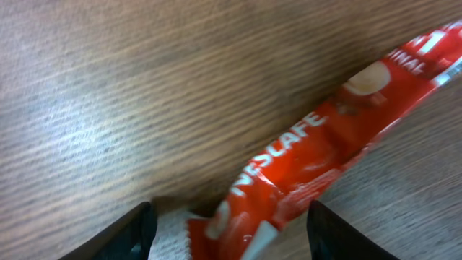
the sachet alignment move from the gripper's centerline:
right by 38mm, up by 26mm
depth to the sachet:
93mm
